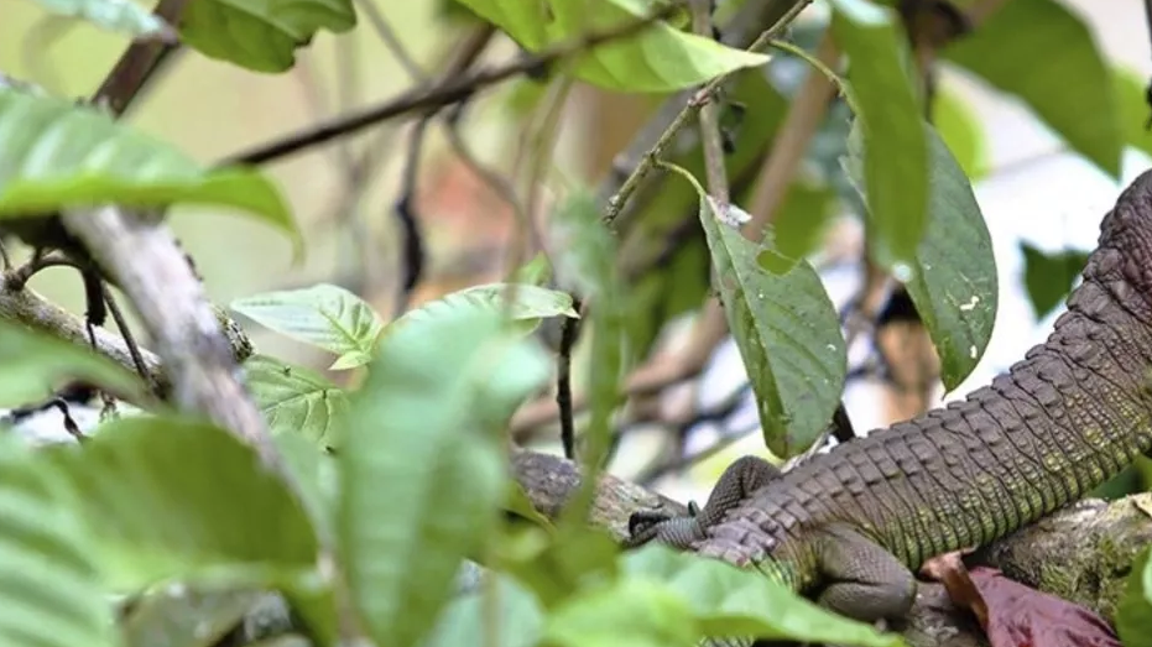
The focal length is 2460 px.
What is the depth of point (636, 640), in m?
0.884
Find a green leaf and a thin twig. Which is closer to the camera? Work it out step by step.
Green leaf: pixel (429, 457), depth: about 85.2 cm
Thin twig: pixel (447, 89), depth: about 111.1 cm
Depths: 85.2 < 111.1
Closer: green leaf
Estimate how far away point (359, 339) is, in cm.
128.5
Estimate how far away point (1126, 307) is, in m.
1.595
